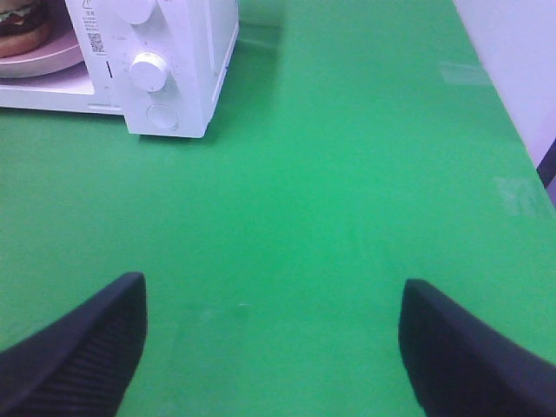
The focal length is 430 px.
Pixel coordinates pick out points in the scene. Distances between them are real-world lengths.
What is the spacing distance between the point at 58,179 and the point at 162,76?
167 mm

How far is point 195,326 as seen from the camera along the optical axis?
1.211 ft

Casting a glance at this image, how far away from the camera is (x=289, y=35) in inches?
28.21

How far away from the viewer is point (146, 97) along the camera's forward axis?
0.476 meters

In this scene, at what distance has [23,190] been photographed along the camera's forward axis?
18.50 inches

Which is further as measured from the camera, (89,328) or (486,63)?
(486,63)

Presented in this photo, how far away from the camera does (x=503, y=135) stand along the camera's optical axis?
552 mm

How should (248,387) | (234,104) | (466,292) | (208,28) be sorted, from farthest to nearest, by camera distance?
(234,104), (208,28), (466,292), (248,387)

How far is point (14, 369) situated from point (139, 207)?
0.401 m

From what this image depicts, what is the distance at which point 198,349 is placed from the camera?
1.166ft

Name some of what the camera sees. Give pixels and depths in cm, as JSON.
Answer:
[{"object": "burger", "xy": [21, 24], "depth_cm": 55.8}]

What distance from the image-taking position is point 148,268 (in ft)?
1.335

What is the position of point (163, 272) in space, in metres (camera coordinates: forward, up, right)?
(0.404, -0.074, -0.106)

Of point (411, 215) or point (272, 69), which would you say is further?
point (272, 69)

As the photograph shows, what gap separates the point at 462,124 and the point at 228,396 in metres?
0.435

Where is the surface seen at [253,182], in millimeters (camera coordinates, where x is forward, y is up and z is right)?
(484, 11, -28)

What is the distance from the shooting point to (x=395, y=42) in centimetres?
70.8

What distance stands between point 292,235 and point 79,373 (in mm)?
360
